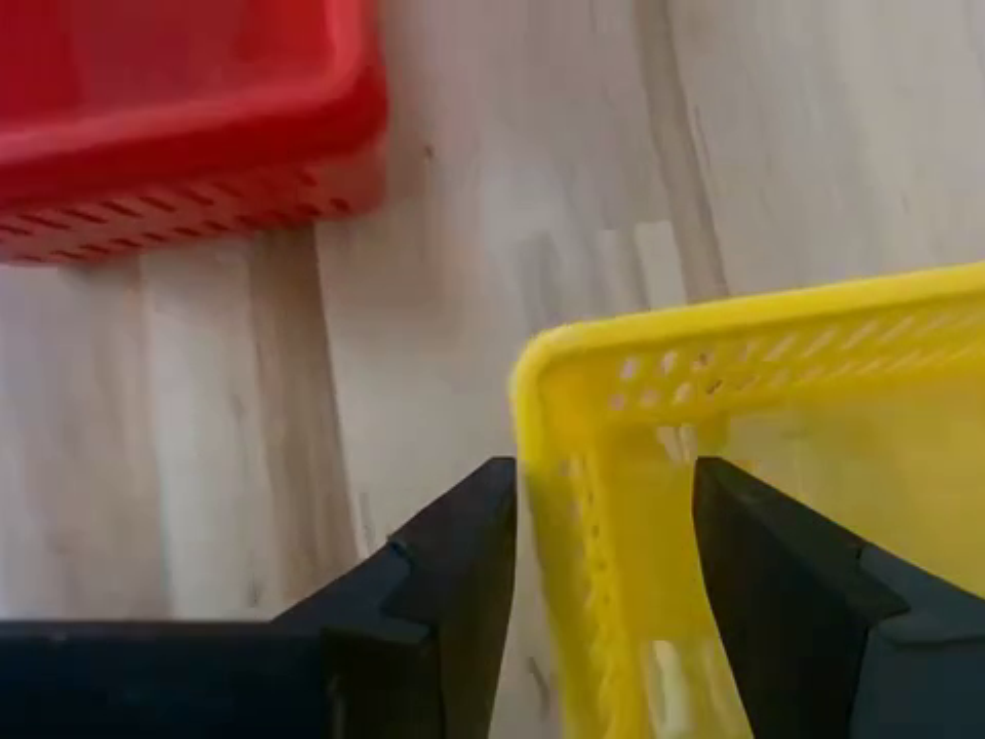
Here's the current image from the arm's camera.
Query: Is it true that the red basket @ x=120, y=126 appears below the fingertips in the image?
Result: no
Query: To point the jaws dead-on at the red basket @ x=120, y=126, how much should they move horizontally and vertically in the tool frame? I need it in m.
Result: left 0.081 m; up 0.057 m
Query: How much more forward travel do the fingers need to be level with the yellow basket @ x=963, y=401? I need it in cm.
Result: about 5.8 cm
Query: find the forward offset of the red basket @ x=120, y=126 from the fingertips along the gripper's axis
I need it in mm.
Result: about 18 mm
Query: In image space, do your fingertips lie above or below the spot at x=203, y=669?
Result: above
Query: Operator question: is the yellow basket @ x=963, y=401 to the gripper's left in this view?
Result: no
